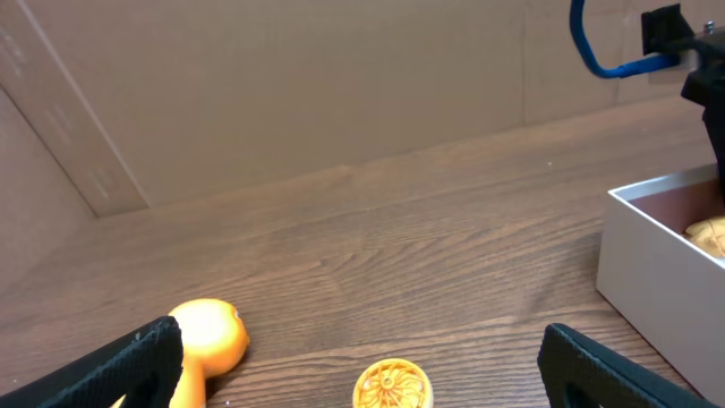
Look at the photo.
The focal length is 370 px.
(1) What distance is the point at x=309, y=382 from the camera at?
(A) 0.426 meters
(B) 0.279 meters
Solution: B
(2) What distance is the point at x=460, y=362 from the camera at?
(A) 0.061 meters
(B) 0.128 meters
(C) 0.266 meters
Solution: C
(3) What distance is the point at x=478, y=289 from the camera at?
(A) 0.680 meters
(B) 0.467 meters
(C) 0.991 meters
(D) 0.320 meters
Solution: D
(4) What distance is the point at x=444, y=121 from the camera at?
(A) 0.583 meters
(B) 1.192 meters
Solution: A
(5) What distance is the point at x=595, y=349 from the camera at?
(A) 0.076 meters
(B) 0.047 meters
(C) 0.125 meters
(D) 0.205 meters
Solution: A
